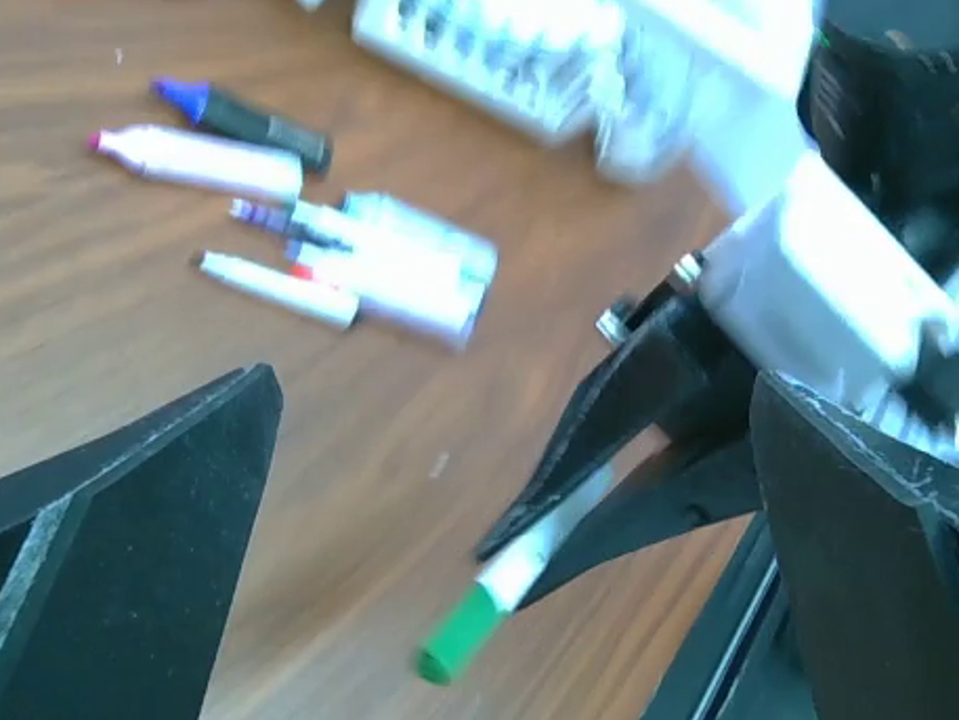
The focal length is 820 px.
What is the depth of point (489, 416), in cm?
45.1
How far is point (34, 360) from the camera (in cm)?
32.2
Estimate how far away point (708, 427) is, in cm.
24.1
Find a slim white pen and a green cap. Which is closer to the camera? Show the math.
Slim white pen: pixel (158, 154), depth ≈ 39.3 cm
Green cap: pixel (466, 628), depth ≈ 22.8 cm
Depths: 22.8 < 39.3
Closer to the camera: green cap
